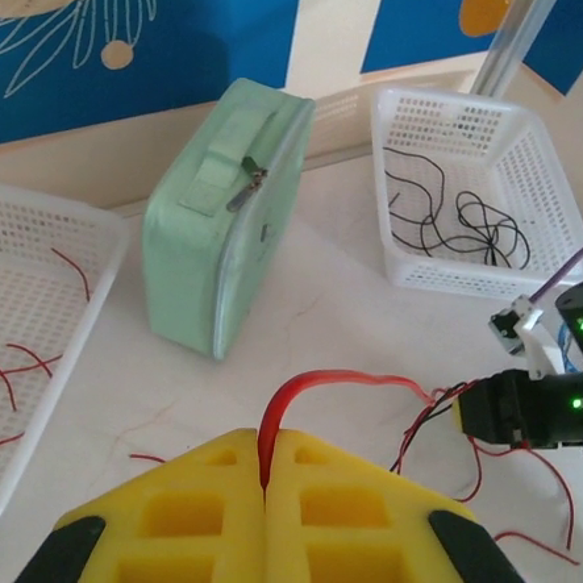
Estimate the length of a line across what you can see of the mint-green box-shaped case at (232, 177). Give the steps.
Physical size ≈ 28.8 cm
Edges: (165, 335), (270, 88)
Size in the image = √((270 − 165)² + (335 − 88)²) = 268 px
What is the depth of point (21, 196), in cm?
58.9
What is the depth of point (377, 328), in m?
0.652
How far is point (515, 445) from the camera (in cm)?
44.1
